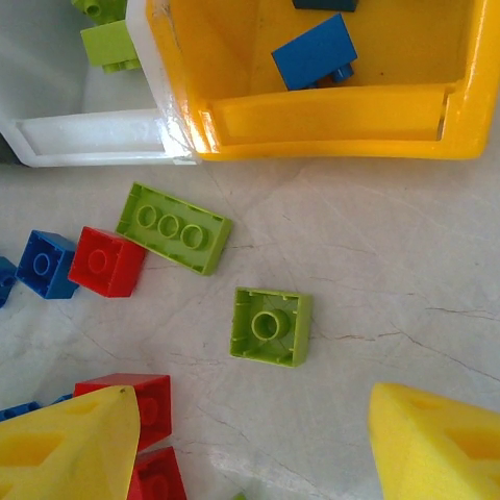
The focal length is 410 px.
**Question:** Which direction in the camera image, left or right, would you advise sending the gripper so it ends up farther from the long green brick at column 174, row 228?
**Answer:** right

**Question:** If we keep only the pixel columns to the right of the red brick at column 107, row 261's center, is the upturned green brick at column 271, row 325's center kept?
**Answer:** yes

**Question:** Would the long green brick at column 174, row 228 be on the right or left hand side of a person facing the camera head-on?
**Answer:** right

